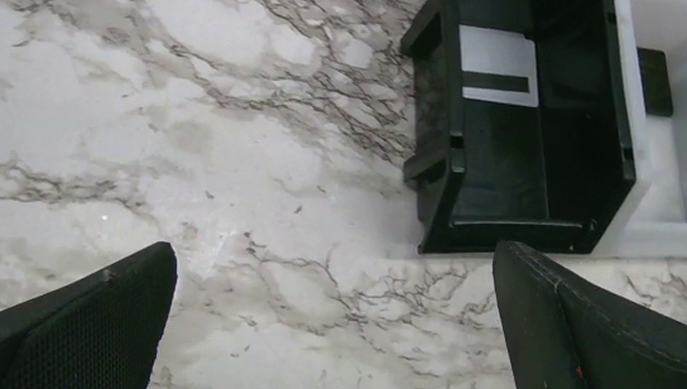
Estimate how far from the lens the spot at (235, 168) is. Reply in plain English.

In this image, the depth of the spot at (235, 168) is roughly 34.6 centimetres.

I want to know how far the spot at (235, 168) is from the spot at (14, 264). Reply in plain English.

Straight-line distance, the spot at (235, 168) to the spot at (14, 264): 13.3 centimetres.

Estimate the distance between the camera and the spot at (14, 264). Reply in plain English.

From the lens, the spot at (14, 264) is about 30.8 centimetres away.

